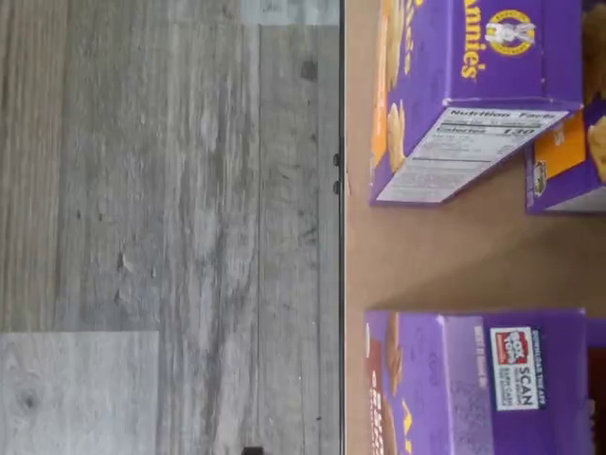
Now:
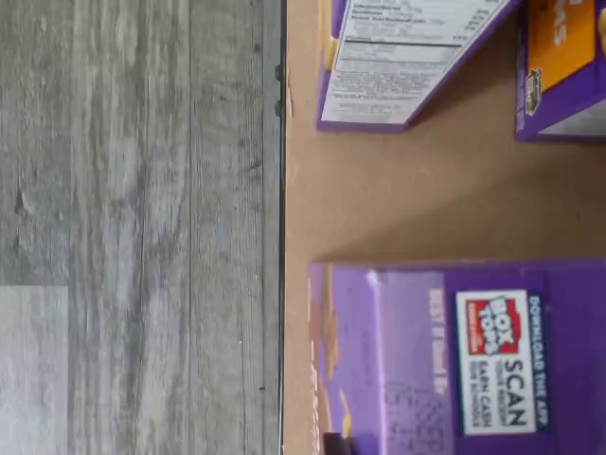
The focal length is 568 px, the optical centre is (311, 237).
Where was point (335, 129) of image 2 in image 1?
[385, 205]
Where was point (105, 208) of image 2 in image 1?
[190, 266]
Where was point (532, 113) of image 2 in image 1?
[540, 194]
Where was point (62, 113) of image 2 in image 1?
[156, 190]
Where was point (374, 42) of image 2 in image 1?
[431, 159]
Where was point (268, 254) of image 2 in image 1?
[322, 304]
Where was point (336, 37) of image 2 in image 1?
[407, 156]
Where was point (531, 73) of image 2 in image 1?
[538, 163]
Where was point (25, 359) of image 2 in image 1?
[121, 393]
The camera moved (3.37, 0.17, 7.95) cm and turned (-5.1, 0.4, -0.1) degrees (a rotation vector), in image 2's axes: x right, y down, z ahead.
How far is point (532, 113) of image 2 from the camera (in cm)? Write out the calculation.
Match in image 1: (540, 194)
Lens distortion: small
Without the rotation = (540, 194) rotated by (5.1, -0.4, 0.1) degrees = (538, 143)
Disparity in y = 143 - 113 = 30 px
Pixels from centre = 143 - 237 = -94 px
Depth = (focal length · move down - pixels from centre · move ahead) / disparity = (568 · 0.17 - (-94) · 7.95) / 30 = (96.56 - (-747.3)) / 30 = 843.86 / 30 = 28.1 cm
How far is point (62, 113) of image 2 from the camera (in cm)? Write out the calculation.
Match in image 1: (156, 190)
Lens distortion: small
Without the rotation = (156, 190) rotated by (5.1, -0.4, 0.1) degrees = (150, 138)
Disparity in x = 150 - 62 = 88 px
Pixels from centre = 150 - 311 = -161 px
Depth = (focal length · move right - pixels from centre · move ahead) / disparity = (568 · 3.37 - (-161) · 7.95) / 88 = (1914.16 - (-1279.95)) / 88 = 3194.11 / 88 = 36.3 cm
